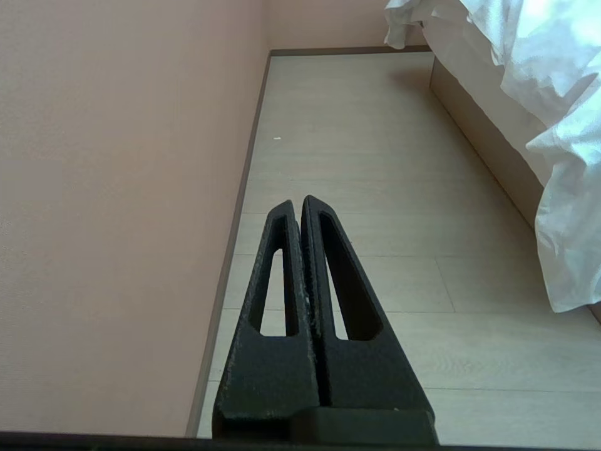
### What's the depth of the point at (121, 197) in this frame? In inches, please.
17.6 in

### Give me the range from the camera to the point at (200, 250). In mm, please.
816 mm

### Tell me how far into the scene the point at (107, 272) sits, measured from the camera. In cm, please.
41.8 cm

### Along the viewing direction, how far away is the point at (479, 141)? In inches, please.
62.1 in

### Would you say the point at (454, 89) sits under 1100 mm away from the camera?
no

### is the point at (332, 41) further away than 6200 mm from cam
no

